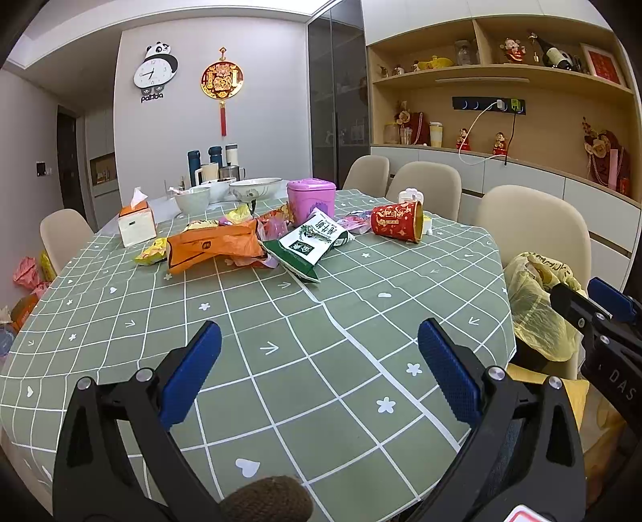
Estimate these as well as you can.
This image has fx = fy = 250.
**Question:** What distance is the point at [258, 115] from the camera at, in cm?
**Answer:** 188.3 cm

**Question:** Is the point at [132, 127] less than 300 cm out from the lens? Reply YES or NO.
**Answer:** YES

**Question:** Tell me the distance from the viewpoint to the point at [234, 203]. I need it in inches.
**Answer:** 30.2 in

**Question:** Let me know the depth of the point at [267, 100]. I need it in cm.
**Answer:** 185.9 cm

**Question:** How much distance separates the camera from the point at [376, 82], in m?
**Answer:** 1.315 m

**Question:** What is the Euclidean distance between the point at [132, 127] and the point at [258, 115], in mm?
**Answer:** 1125 mm

